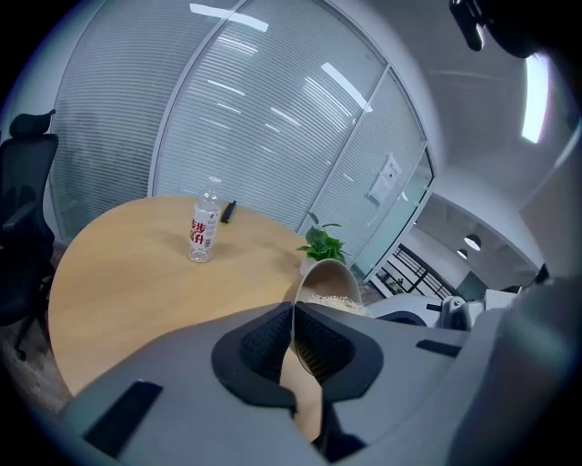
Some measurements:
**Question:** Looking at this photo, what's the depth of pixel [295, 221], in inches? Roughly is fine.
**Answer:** Close to 43 in.

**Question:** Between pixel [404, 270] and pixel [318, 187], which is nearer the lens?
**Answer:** Pretty sure it's pixel [318, 187].

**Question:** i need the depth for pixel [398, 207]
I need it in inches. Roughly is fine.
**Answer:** Close to 62 in.

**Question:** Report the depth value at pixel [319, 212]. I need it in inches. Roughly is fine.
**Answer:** Roughly 44 in from the viewpoint.

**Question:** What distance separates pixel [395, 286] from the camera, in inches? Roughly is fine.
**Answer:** It's about 79 in away.

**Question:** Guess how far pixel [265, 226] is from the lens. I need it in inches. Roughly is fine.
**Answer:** It's 29 in away.

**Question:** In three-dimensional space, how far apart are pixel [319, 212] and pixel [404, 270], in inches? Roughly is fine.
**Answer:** Straight line: 85 in.

